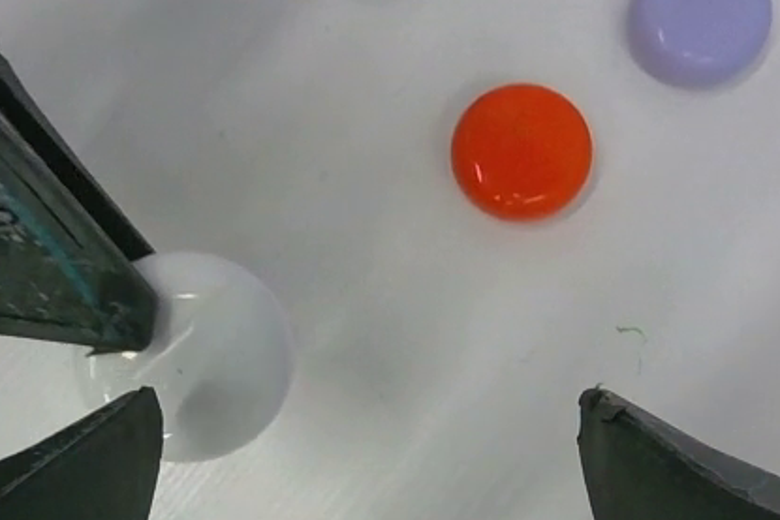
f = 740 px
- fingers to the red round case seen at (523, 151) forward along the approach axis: 12.1 centimetres
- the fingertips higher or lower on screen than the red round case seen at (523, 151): lower
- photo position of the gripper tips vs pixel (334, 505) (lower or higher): higher
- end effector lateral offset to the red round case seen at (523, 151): 5.2 centimetres right
